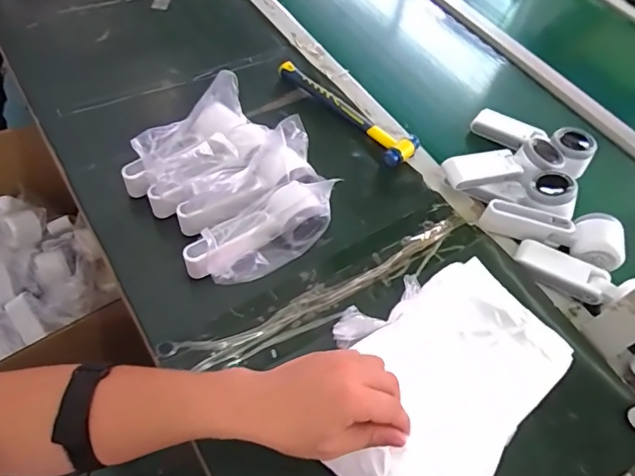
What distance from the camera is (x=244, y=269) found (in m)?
0.551

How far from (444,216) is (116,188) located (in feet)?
1.353

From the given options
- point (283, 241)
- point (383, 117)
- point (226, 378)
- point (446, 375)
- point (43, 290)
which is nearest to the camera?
point (226, 378)

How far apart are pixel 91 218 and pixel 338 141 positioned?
334 mm

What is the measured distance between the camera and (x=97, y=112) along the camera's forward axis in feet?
2.212

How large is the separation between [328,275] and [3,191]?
2.069ft

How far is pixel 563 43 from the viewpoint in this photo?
173.5 cm

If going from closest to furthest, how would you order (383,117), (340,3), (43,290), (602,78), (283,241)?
(283,241)
(383,117)
(43,290)
(340,3)
(602,78)

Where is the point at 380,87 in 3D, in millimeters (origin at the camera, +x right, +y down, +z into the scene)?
(217, -521, 1719)

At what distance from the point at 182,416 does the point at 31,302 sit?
20.97 inches

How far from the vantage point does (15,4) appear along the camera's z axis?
809mm

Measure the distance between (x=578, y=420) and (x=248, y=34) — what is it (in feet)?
2.315

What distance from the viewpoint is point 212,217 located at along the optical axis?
557mm

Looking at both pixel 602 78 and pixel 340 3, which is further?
pixel 602 78

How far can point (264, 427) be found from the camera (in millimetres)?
359

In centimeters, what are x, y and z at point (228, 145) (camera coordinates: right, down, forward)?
(-10.7, -11.1, 59.2)

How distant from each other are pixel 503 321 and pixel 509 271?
10.8 cm

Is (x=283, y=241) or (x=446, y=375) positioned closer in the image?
(x=446, y=375)

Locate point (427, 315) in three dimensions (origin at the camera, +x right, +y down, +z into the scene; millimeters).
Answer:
(109, 77, 493)

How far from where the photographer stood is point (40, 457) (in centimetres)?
39.0

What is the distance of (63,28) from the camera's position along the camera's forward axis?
76.7 cm

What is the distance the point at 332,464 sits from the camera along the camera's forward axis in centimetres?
43.0

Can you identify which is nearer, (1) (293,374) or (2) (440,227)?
(1) (293,374)
